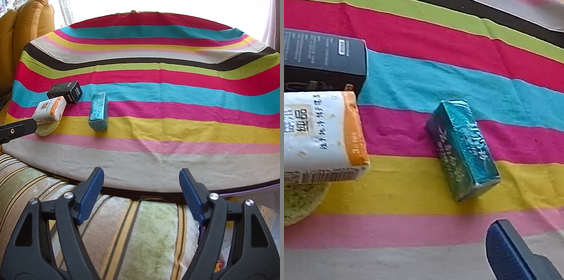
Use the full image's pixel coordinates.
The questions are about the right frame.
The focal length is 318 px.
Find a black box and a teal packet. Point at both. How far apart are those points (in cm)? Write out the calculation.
Black box: at (305, 60), depth ~ 20.0 cm
Teal packet: at (463, 157), depth ~ 21.2 cm
Gap in the image plane ~ 12.4 cm
Depth gap = 21.2 - 20.0 = 1.2 cm
Distance = sqrt(gap in the image plane**2 + depth gap**2) = sqrt(12.4**2 + 1.2**2) = 12.5 cm
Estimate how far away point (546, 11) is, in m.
0.481
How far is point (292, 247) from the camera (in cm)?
17.6
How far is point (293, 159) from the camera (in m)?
0.159
